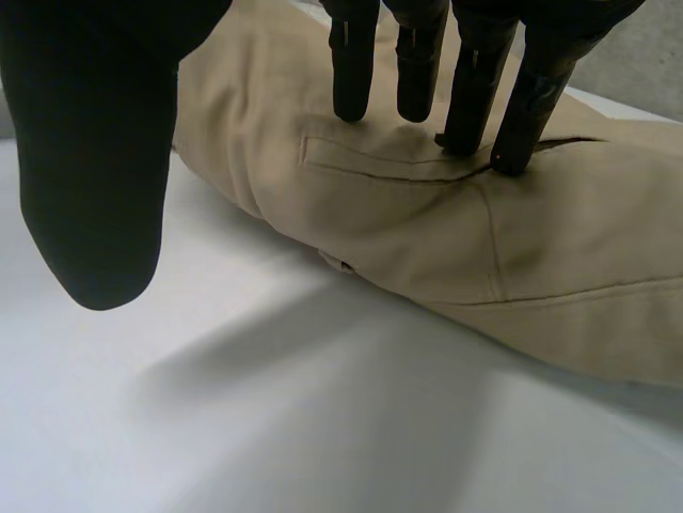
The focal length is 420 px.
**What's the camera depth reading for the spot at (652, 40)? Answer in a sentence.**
It's 51.3cm away.

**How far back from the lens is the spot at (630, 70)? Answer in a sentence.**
That's 53.8cm.

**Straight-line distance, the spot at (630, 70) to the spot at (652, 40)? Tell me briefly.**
Somewhere around 3.7cm.

